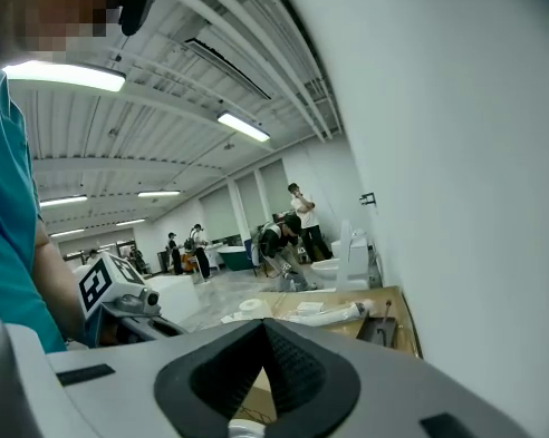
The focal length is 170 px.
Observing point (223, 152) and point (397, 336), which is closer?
point (397, 336)

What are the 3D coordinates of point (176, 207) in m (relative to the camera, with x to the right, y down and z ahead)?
(-2.930, -0.382, 4.643)

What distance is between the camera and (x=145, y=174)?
10.002 ft

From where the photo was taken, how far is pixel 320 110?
2539 mm

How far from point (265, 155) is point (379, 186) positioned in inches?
142.83

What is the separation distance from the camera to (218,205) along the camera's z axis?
4.677 metres

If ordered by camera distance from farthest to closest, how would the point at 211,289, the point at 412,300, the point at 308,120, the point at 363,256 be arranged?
the point at 211,289
the point at 308,120
the point at 363,256
the point at 412,300

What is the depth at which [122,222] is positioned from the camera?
11.954 ft

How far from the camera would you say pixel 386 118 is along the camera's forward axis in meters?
0.438

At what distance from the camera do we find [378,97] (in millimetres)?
423

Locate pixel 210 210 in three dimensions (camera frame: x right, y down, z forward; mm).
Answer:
(-1856, -281, 4705)

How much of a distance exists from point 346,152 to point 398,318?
3.620m

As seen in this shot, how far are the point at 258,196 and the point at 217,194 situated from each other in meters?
1.232

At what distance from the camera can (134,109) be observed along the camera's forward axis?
157.3 centimetres

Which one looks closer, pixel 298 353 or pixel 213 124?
pixel 298 353

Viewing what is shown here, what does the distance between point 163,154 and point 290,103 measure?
2.449 metres

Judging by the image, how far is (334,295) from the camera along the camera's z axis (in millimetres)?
749

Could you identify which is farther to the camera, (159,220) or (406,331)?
(159,220)

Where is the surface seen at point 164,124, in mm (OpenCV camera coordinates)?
(-1600, -1449, 2085)

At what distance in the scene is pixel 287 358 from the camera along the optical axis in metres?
0.072

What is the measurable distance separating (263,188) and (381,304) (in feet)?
13.564

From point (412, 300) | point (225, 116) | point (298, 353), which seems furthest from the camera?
point (225, 116)

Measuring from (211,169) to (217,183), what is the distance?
1.890 feet
